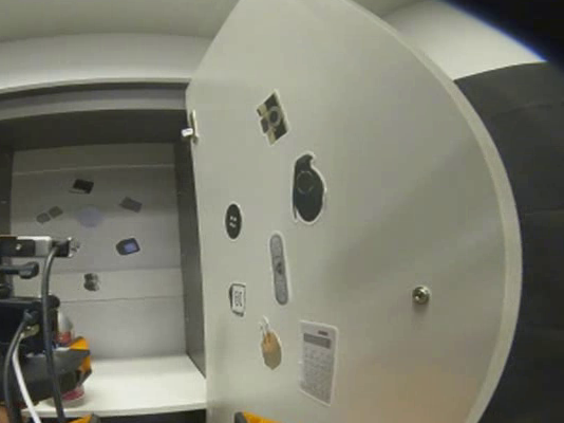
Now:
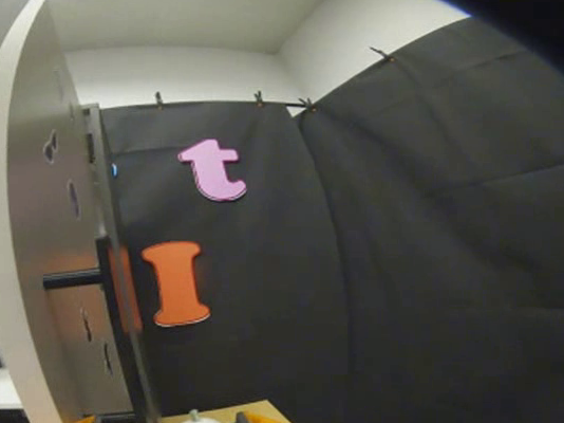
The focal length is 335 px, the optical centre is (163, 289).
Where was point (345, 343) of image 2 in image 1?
hidden
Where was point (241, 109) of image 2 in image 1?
hidden
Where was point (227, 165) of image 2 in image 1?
hidden
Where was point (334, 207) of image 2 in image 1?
hidden
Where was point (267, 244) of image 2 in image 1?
hidden
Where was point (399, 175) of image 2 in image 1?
hidden
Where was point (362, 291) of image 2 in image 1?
hidden
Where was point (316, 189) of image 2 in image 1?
hidden
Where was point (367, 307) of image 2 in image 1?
hidden
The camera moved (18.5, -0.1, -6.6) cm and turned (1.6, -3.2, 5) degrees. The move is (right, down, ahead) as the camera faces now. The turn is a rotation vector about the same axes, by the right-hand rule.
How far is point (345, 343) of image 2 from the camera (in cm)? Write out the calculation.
Same point in image 1: hidden, so can't triangulate
Depth by eye ≈ 117.5 cm
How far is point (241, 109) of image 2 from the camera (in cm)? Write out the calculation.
Same point in image 1: hidden, so can't triangulate
Depth by eye ≈ 118.4 cm
